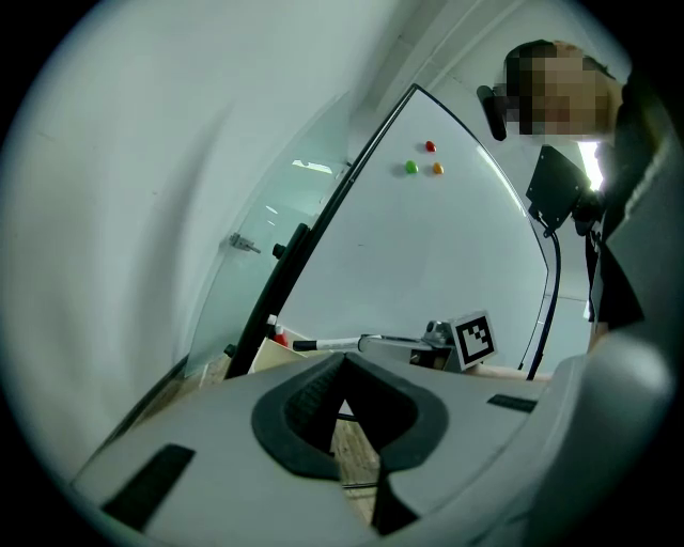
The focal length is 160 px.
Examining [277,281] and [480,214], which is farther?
[480,214]

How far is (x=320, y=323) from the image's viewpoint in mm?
278

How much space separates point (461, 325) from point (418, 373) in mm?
173

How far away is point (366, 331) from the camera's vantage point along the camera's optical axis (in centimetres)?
29.9

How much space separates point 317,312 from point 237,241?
29.72 inches

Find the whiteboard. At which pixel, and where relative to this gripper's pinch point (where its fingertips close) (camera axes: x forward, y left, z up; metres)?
(428, 256), offset (0.206, -0.168, 0.087)

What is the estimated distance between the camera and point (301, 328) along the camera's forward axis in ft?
0.891

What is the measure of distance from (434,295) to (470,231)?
0.649ft

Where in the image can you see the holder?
(257, 359)

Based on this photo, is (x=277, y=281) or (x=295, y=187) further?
(x=295, y=187)

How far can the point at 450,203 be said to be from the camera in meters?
0.322

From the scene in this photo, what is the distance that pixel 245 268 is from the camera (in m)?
0.808

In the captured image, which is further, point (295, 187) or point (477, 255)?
point (295, 187)

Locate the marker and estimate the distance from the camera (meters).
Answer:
(327, 345), 0.232 meters

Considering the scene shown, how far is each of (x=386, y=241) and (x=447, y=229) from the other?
0.533ft

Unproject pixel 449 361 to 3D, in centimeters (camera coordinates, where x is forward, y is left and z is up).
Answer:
(18.5, -14.6, -12.4)

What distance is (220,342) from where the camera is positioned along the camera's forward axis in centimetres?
79.6

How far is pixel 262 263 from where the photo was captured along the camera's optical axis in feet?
2.743

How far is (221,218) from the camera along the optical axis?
23.91 inches

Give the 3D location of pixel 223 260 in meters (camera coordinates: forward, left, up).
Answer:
(0.758, 0.655, 0.070)
